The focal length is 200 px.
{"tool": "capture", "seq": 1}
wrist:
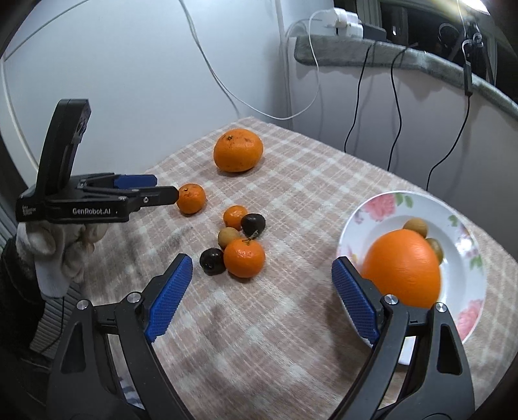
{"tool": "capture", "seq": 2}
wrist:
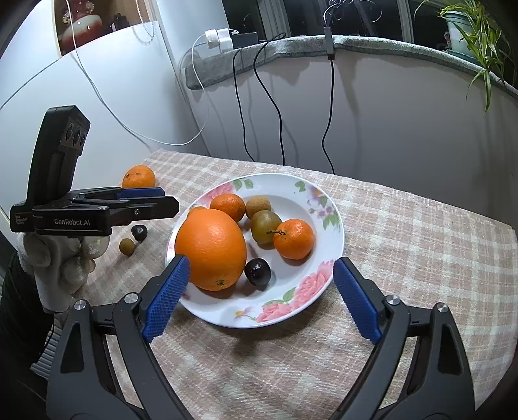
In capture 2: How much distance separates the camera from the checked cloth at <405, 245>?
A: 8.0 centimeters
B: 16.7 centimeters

B: 16.7 centimeters

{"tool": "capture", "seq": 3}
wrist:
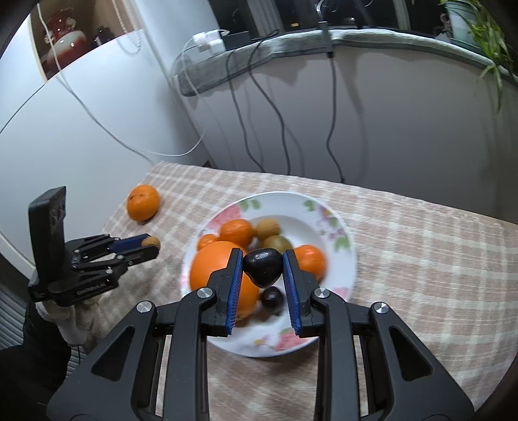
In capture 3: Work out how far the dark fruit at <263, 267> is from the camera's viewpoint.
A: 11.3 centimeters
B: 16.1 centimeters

A: 11.3 centimeters

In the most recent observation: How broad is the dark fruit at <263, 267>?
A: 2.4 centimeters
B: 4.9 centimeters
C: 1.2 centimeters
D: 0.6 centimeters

A: 2.4 centimeters

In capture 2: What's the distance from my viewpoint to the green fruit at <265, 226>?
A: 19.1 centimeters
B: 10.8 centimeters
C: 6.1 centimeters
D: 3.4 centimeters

A: 19.1 centimeters

